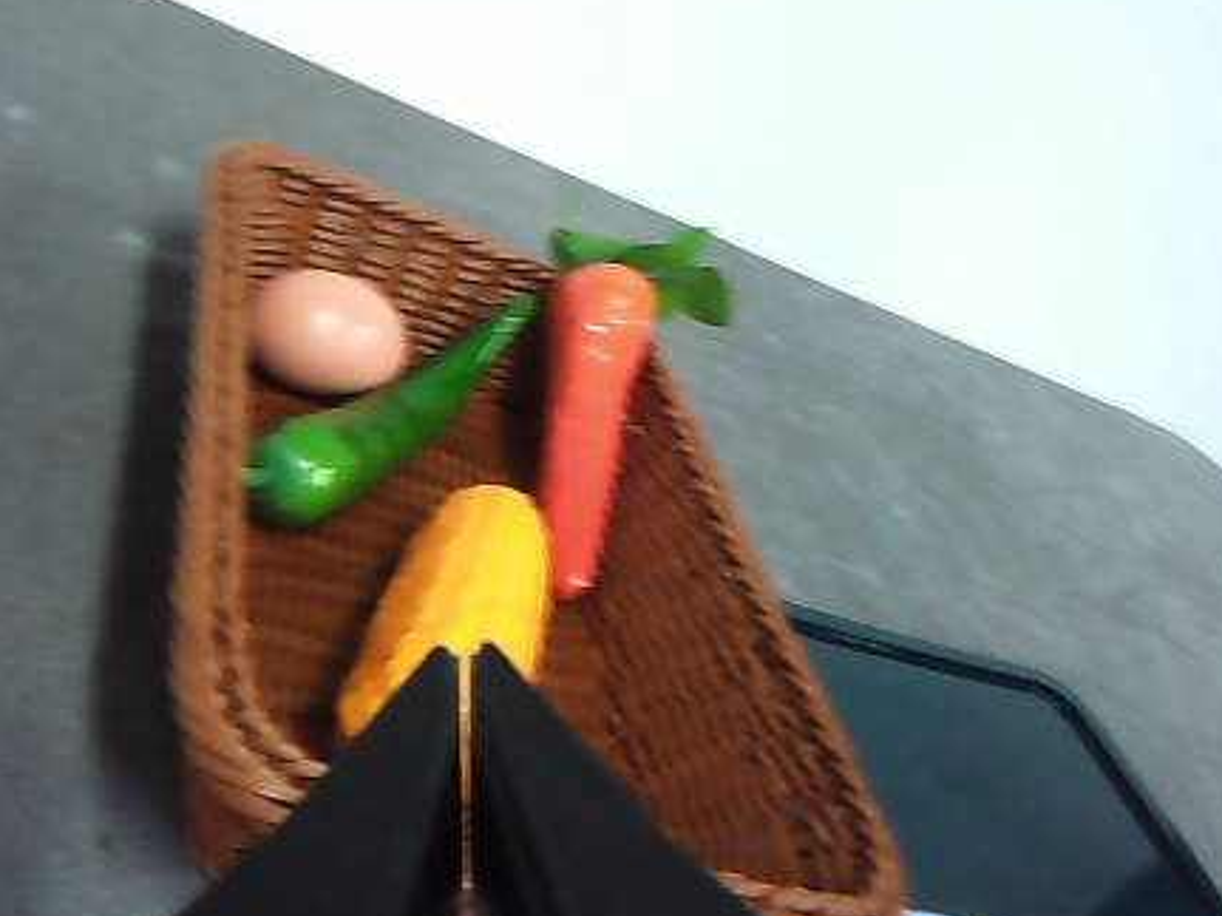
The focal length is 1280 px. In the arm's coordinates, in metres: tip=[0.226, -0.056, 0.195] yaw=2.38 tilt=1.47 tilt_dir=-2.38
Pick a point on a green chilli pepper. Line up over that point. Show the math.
Green chilli pepper: at (367, 432)
Spot straight below the gripper: below the picture
Error right in the picture ≈ 0.026 m
Error up in the picture ≈ 0.261 m
Picture right, in the arm's axes = (cos(yaw), sin(yaw)) = (cos(2.38), sin(2.38)) = (-0.724, 0.690)
Picture up, in the arm's axes = (-sin(yaw), cos(yaw)) = (-0.690, -0.724)
Move = error right × picture right + error up × picture up = 0.026 × (-0.724, 0.690) + 0.261 × (-0.690, -0.724) = (-0.199, -0.171) m
New position = tip + move = (0.226, -0.056) + (-0.199, -0.171) = (0.027, -0.227) m
Distance to move = √((-0.199)² + (-0.171)²) = 0.262 m
Lined up to begin with (within 0.02 m)? 0.262 ≥ 0.02, so no
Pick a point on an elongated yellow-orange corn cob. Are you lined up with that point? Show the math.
Elongated yellow-orange corn cob: at (452, 608)
Spot straight below the gripper: below the picture
Error right in the picture ≈ 0.054 m
Error up in the picture ≈ 0.177 m
Picture right, in the arm's axes = (cos(yaw), sin(yaw)) = (cos(2.38), sin(2.38)) = (-0.724, 0.690)
Picture up, in the arm's axes = (-sin(yaw), cos(yaw)) = (-0.690, -0.724)
Move = error right × picture right + error up × picture up = 0.054 × (-0.724, 0.690) + 0.177 × (-0.690, -0.724) = (-0.161, -0.091) m
New position = tip + move = (0.226, -0.056) + (-0.161, -0.091) = (0.065, -0.147) m
Distance to move = √((-0.161)² + (-0.091)²) = 0.185 m
Lined up (within 0.02 m)? 0.185 ≥ 0.02, so no
